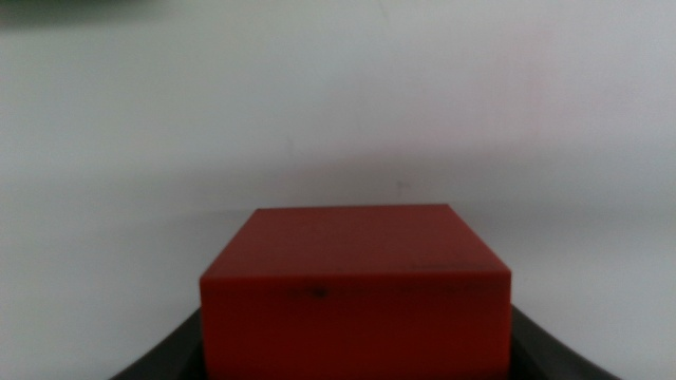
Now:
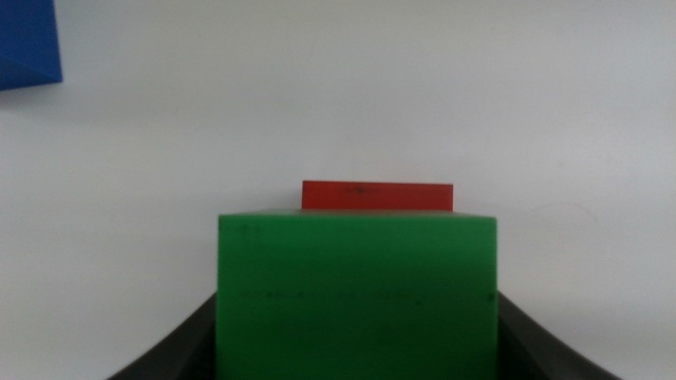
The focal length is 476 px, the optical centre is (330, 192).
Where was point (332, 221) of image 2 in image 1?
moved
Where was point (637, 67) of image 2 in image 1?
[76, 138]
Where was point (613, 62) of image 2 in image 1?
[35, 136]
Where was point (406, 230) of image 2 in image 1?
moved
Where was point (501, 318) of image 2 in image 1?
on the gripper
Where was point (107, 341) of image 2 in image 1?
out of view
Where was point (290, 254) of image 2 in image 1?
moved
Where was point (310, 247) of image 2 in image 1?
moved
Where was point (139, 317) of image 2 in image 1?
out of view
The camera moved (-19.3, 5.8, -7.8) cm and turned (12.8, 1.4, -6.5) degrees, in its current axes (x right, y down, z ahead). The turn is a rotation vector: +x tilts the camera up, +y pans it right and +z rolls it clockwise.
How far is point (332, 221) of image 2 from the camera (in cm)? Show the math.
Same point in image 1: it moved, so can't triangulate
Depth ≈ 8.3 cm
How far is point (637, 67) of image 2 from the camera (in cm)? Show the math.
Same point in image 1: (76, 138)
Lens distortion: small
With the camera's turn undone = (76, 138) rotated by (-12.8, -1.4, 6.5) degrees = (64, 215)
Disparity in x = 64 - 637 = -573 px
Pixels from centre = 64 - 330 = -266 px
Depth = (focal length * move right - pixels from centre * move ahead) / disparity = (476 * (-19.3) - (-266) * (-7.8)) / (-573) = (-9186.8 - 2074.8) / (-573) = -11261.6 / (-573) = 19.7 cm
